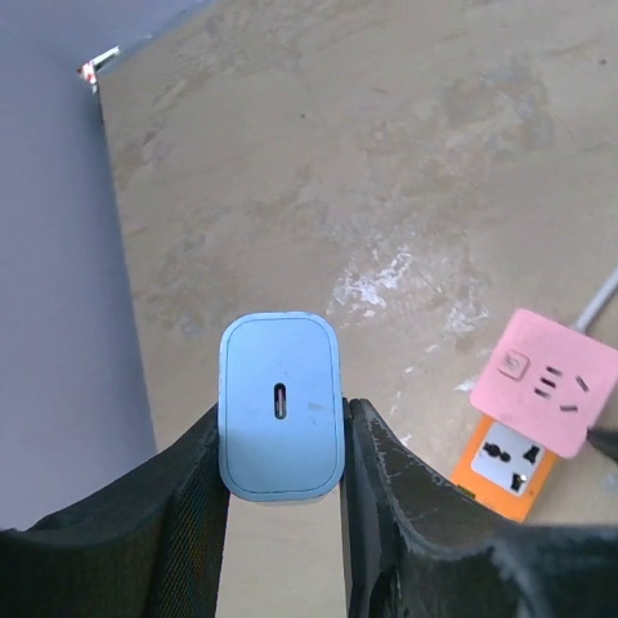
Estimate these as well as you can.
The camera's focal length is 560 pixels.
[request] If this image were projected onto a thin screen and watched from behind the screen, would the blue charger near (282, 411) appear to the left or right of the pink adapter near (551, 376)?
[reply] right
[request] With 12 o'clock as straight ahead, which is closer to the direction of the pink adapter near (551, 376) for a viewer at the camera looking where it looks: 9 o'clock or 3 o'clock?
[reply] 3 o'clock
[request] Starting at the camera, which would the arm touch after the shorter straight move, the blue charger near (282, 411) or the pink adapter near (551, 376)?
[reply] the blue charger
